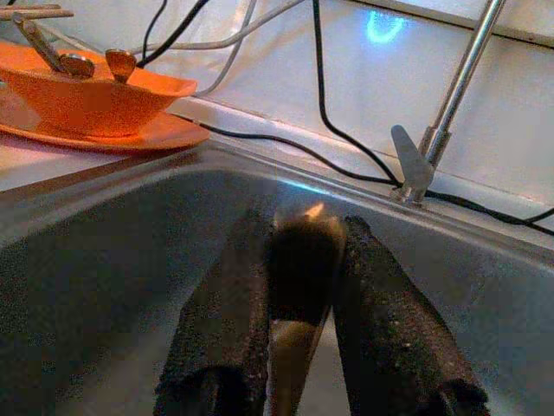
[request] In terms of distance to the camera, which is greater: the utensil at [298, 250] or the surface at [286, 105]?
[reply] The surface at [286, 105]
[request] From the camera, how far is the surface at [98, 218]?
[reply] 9 inches
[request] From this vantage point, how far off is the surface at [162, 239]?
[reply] 13 inches
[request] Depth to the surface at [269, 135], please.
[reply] 18 inches
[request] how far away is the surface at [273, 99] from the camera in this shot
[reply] 18 inches
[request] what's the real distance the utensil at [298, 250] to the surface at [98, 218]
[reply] 8 inches
